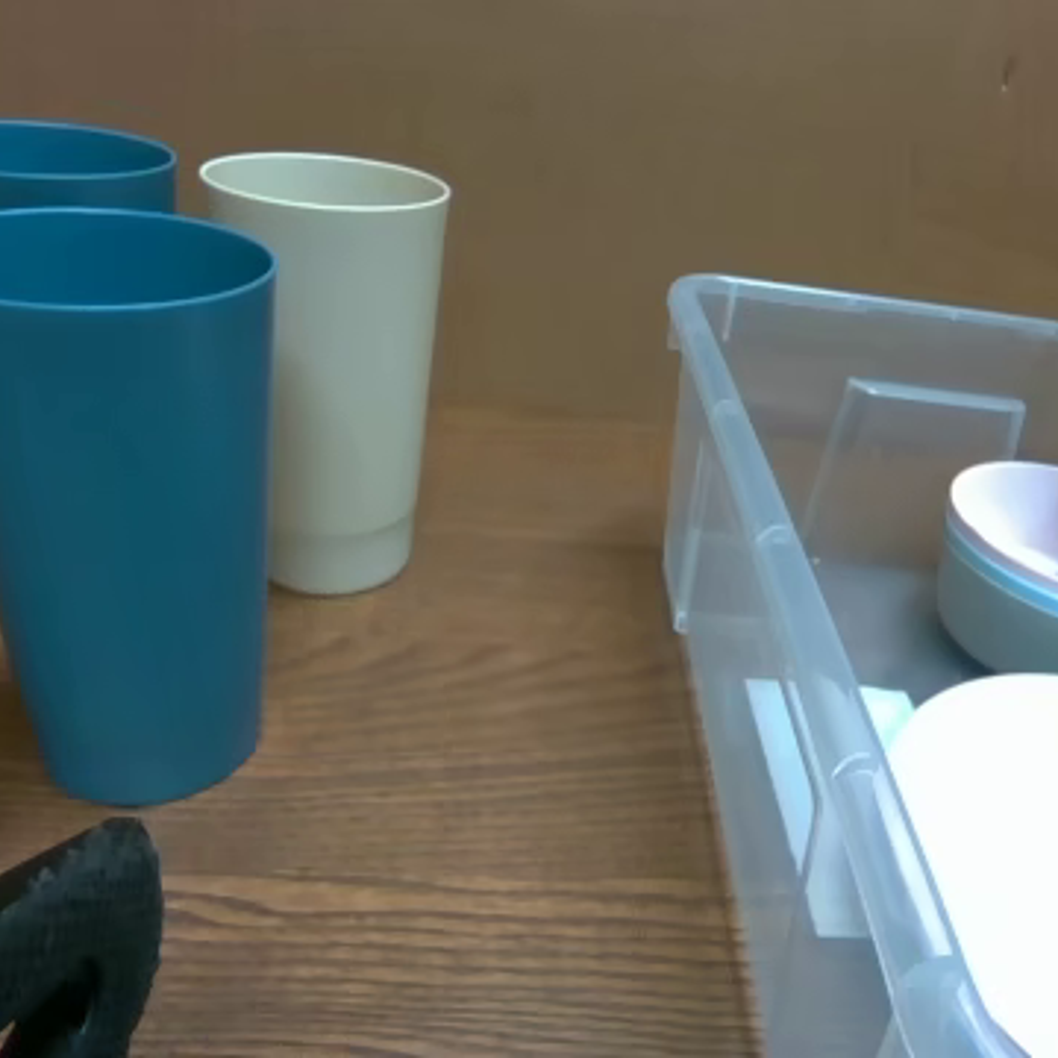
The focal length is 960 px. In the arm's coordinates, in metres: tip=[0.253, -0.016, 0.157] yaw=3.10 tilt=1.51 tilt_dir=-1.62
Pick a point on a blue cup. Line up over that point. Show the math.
Blue cup: at (86, 310)
Where the gripper would land: below the image
Gap right in the image ≈ -0.124 m
Gap up in the image ≈ 0.143 m
Image right, in the arm's axes = (cos(yaw), sin(yaw)) = (cos(3.10), sin(3.10)) = (-0.999, 0.042)
Image up, in the arm's axes = (-sin(yaw), cos(yaw)) = (-0.042, -0.999)
Move = gap right × image right + gap up × image up = -0.124 × (-0.999, 0.042) + 0.143 × (-0.042, -0.999) = (0.118, -0.148) m
Goal = tip + move = (0.253, -0.016) + (0.118, -0.148) = (0.371, -0.164) m
Length of the move = √(0.118² + (-0.148)²) = 0.189 m
Already lined up (within 0.02 m)? 0.189 ≥ 0.02, so no
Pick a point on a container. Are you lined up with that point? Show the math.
Container: at (856, 395)
Where the gripper would land: below the image
Gap right in the image ≈ 0.119 m
Gap up in the image ≈ 0.365 m
Image right, in the arm's axes = (cos(yaw), sin(yaw)) = (cos(3.10), sin(3.10)) = (-0.999, 0.042)
Image up, in the arm's axes = (-sin(yaw), cos(yaw)) = (-0.042, -0.999)
Move = gap right × image right + gap up × image up = 0.119 × (-0.999, 0.042) + 0.365 × (-0.042, -0.999) = (-0.134, -0.360) m
Goal = tip + move = (0.253, -0.016) + (-0.134, -0.360) = (0.119, -0.376) m
Length of the move = √((-0.134)² + (-0.360)²) = 0.384 m
Lined up (within 0.02 m)? 0.384 ≥ 0.02, so no
